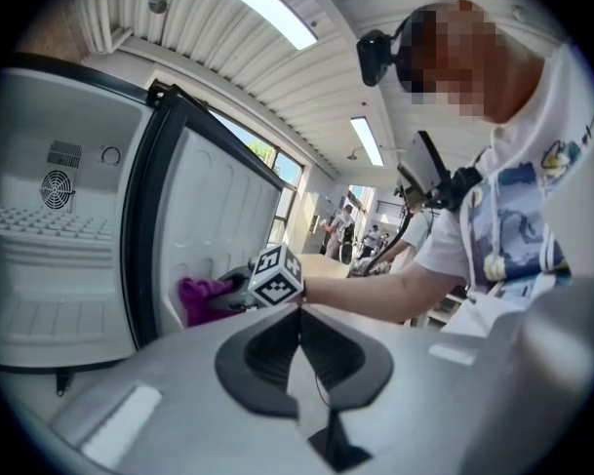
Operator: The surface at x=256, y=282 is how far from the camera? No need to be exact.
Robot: 8 inches
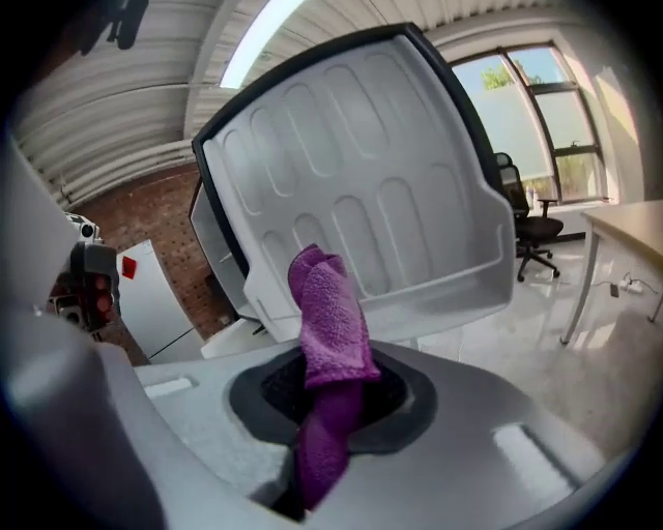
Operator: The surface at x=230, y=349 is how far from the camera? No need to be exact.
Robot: 15 inches
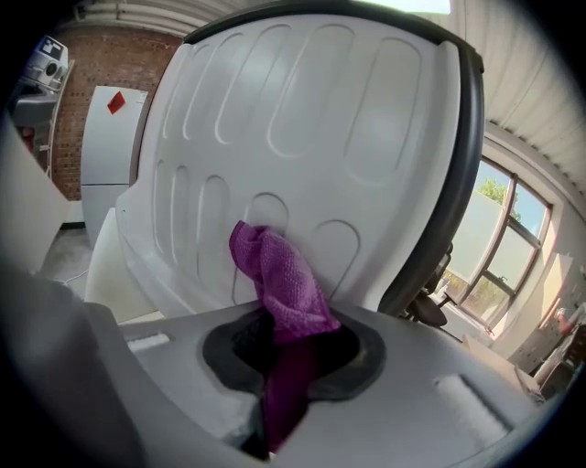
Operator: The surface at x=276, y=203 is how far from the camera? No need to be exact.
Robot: 4 inches
